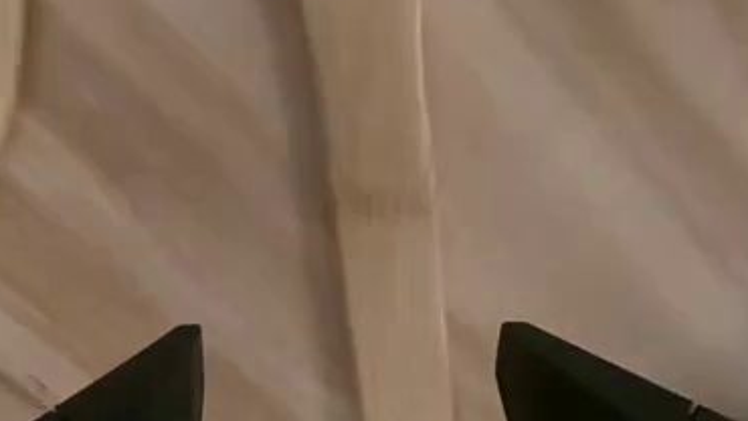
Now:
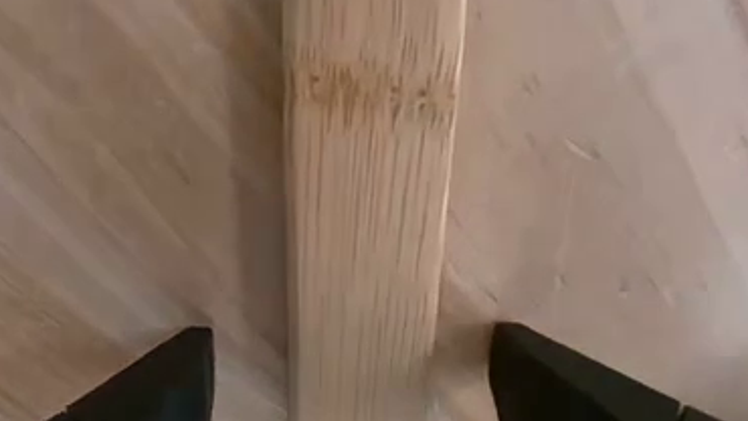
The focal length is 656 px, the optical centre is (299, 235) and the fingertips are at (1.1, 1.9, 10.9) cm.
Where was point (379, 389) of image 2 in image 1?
[416, 387]
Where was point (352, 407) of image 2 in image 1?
[400, 403]
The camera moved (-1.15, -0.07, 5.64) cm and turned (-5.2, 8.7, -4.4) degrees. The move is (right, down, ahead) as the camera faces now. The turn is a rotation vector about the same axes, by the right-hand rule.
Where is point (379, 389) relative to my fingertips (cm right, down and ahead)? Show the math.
Match in image 1: (416, 387)
Lens distortion: small
With the camera's turn undone = (416, 387) rotated by (5.2, -8.7, 4.4) degrees = (305, 328)
Disparity in x = 305 - 379 = -74 px
Pixels from centre = 305 - 299 = 6 px
Depth = (focal length · move right - pixels from centre · move ahead) / disparity = (656 · (-1.15) - 6 · 5.64) / (-74) = (-754.4 - 33.84) / (-74) = -788.24 / (-74) = 10.7 cm
Right of the camera = (x - centre x) · depth / focal length = (379 - 299) · 10.7 / 656 = 1.3 cm
Down from the camera = (y - centre y) · depth / focal length = (389 - 235) · 10.7 / 656 = 2.5 cm
Offset = (right, down, depth) - fingertips = (1.3, 2.5, 10.7) - (1.1, 1.9, 10.9) = (0.2, 0.6, -0.2) cm
Between the fingers? yes
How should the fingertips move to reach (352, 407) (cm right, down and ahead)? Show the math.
Match in image 1: (400, 403)
Lens distortion: small
With the camera's turn undone = (400, 403) rotated by (5.2, -8.7, 4.4) degrees = (288, 343)
Disparity in x = 288 - 352 = -64 px
Pixels from centre = 288 - 299 = -11 px
Depth = (focal length · move right - pixels from centre · move ahead) / disparity = (656 · (-1.15) - (-11) · 5.64) / (-64) = (-754.4 - (-62.04)) / (-64) = -692.36 / (-64) = 10.8 cm
Right of the camera = (x - centre x) · depth / focal length = (352 - 299) · 10.8 / 656 = 0.9 cm
Down from the camera = (y - centre y) · depth / focal length = (407 - 235) · 10.8 / 656 = 2.8 cm
Offset = (right, down, depth) - fingertips = (0.9, 2.8, 10.8) - (1.1, 1.9, 10.9) = (-0.2, 0.9, -0.1) cm
Between the fingers? yes
